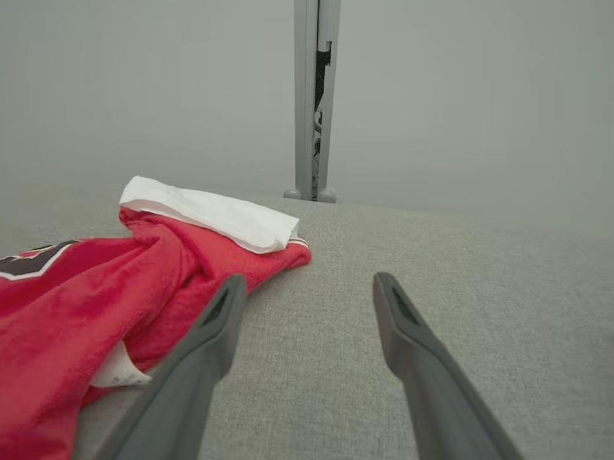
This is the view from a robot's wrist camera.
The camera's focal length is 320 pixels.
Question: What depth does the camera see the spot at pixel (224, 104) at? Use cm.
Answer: 59.3 centimetres

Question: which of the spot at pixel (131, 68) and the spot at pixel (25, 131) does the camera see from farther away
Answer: the spot at pixel (25, 131)

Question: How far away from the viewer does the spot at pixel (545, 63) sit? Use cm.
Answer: 49.2 centimetres

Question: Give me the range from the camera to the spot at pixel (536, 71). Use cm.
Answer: 49.9 centimetres

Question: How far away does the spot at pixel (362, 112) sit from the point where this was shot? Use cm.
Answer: 57.8 centimetres

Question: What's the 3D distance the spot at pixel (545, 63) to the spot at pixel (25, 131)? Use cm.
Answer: 98.5 centimetres

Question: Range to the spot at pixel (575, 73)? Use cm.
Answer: 49.1 centimetres

